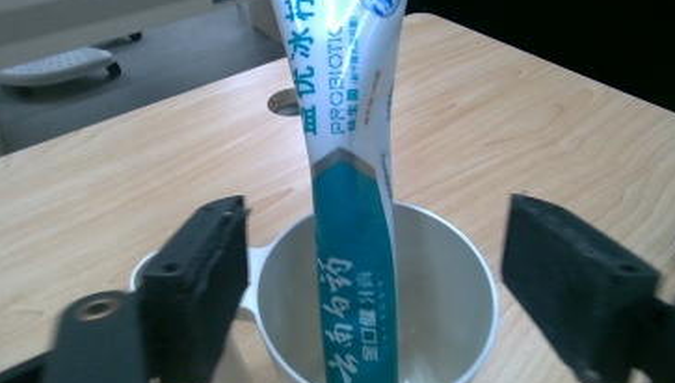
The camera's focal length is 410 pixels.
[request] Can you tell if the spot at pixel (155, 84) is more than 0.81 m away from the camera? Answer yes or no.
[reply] Yes
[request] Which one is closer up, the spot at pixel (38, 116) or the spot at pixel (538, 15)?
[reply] The spot at pixel (538, 15)
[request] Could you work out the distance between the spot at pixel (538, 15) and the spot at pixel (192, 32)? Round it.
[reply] 1.6 m
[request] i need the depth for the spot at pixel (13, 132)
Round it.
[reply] 1.5 m
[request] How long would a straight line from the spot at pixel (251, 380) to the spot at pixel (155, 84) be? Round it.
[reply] 1.7 m
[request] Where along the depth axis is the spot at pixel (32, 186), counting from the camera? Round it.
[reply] 0.3 m
